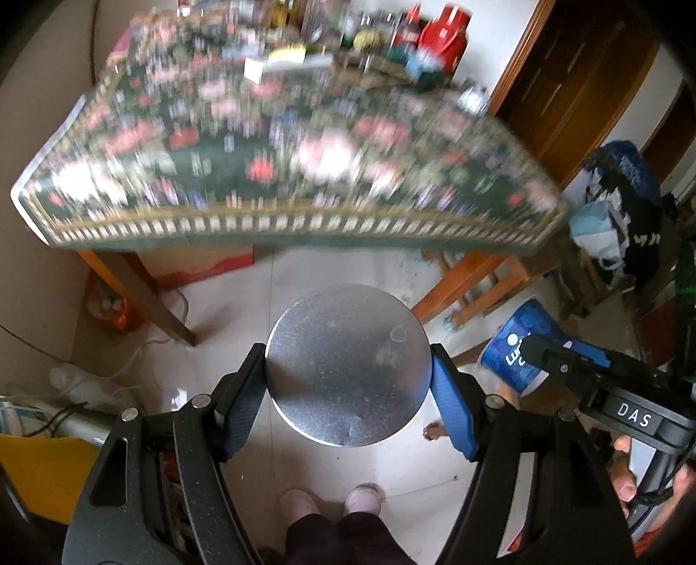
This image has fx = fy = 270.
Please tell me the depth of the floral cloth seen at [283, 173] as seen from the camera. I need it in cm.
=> About 19.9 centimetres
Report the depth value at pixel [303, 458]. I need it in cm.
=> About 65.9 centimetres
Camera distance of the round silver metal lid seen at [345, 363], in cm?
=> About 10.2 centimetres
